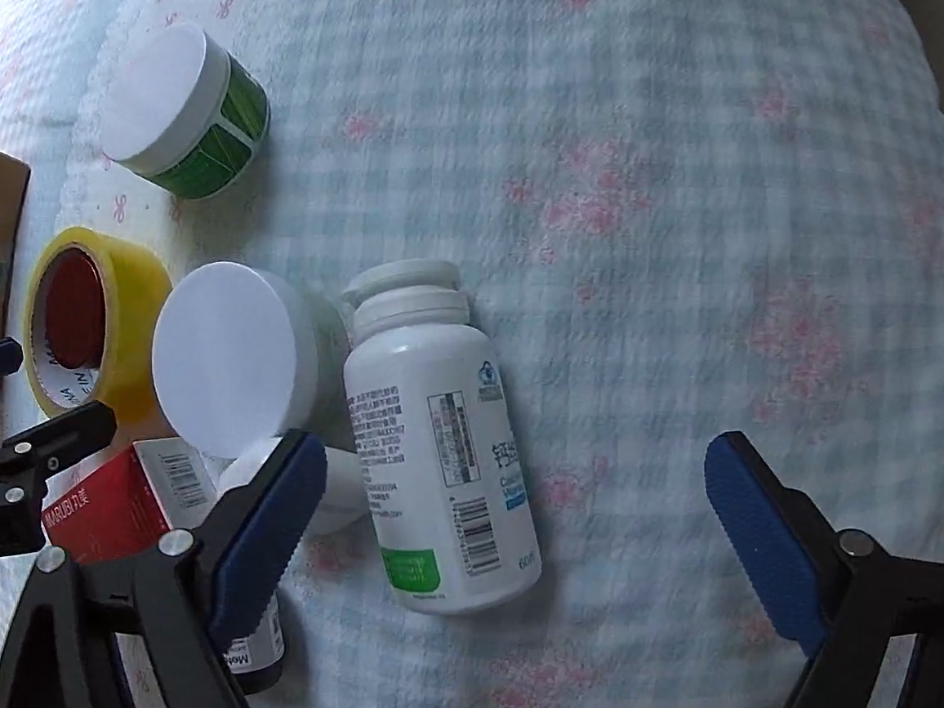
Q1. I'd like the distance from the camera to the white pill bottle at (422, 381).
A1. About 13.8cm

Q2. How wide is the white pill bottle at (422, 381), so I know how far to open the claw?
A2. About 4.6cm

